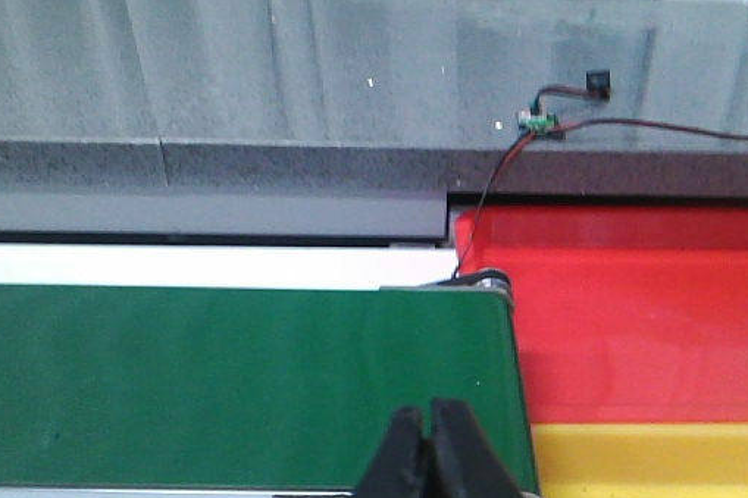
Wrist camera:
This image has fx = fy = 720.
Question: Does the part of the red tray @ (660, 316) fall inside the right half of the frame?
Answer: yes

Question: Bucketing x into two bins where bin 0 is the right half, which does the part of the red tray @ (660, 316) fall in, column 0 or column 1?
Answer: column 0

